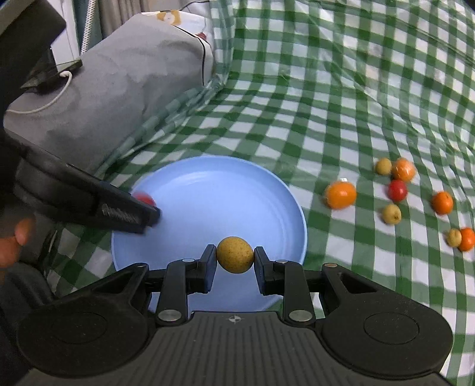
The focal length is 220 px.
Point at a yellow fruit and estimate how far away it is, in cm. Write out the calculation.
Pixel: (235, 254)
Opposite edges: (235, 236), (235, 273)
Span in pixels = 273 − 236 = 37 px
Actual span ≈ 2.4 cm
Depth = focal length × actual span / span in pixels = 220 × 2.4 / 37 = 14.3 cm
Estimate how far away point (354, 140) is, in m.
0.335
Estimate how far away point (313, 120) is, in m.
0.372
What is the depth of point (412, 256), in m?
0.200
